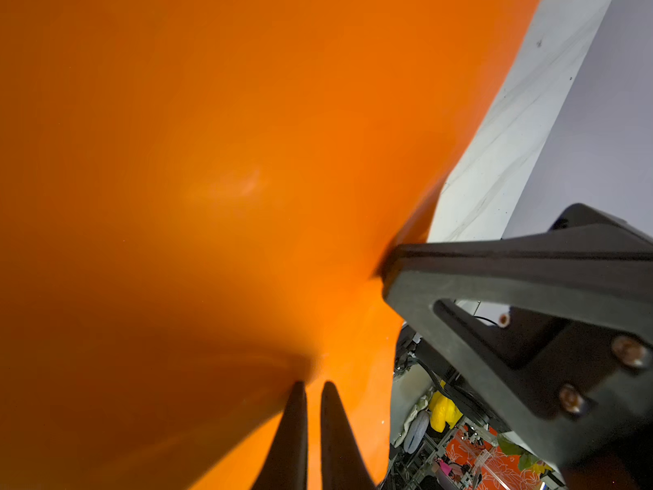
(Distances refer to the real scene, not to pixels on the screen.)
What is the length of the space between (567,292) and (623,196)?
1.784 feet

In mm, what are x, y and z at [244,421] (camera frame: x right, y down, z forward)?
(-26, 52, 86)

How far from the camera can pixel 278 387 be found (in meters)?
0.09

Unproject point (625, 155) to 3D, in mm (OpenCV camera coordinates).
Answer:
(442, -124, 420)

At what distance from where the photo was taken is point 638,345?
0.08 m

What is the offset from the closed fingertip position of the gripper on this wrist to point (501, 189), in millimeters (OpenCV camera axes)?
(258, -125, 313)

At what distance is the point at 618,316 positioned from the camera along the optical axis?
0.07 metres

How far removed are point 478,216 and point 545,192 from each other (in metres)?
0.22

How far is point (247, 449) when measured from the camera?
0.293 feet

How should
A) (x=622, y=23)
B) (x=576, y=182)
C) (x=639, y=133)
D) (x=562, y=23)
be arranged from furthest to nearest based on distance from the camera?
(x=576, y=182), (x=639, y=133), (x=622, y=23), (x=562, y=23)

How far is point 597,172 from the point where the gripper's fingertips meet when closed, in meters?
0.58

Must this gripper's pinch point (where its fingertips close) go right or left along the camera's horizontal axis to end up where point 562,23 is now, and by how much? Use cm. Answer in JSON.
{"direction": "right", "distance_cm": 24.7}

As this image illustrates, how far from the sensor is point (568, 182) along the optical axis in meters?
0.48

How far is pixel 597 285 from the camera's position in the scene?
0.244 feet

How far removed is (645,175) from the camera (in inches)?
16.36

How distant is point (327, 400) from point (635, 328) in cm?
8.2

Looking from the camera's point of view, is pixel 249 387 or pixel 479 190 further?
pixel 479 190

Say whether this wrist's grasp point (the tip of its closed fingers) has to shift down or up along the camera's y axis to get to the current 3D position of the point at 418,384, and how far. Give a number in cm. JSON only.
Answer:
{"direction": "down", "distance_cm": 24.4}

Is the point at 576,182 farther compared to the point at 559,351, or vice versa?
the point at 576,182

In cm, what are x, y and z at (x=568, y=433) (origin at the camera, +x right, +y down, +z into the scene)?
(7.5, 5.4, 8.8)

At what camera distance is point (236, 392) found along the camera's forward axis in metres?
0.08

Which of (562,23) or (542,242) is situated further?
(562,23)

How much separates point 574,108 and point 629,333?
513mm

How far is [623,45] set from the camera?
0.38 meters

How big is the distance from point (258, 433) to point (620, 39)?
1.966 feet

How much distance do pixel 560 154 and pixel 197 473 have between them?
1.998 feet

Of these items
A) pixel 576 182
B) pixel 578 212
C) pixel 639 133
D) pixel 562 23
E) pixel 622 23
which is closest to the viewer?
pixel 578 212
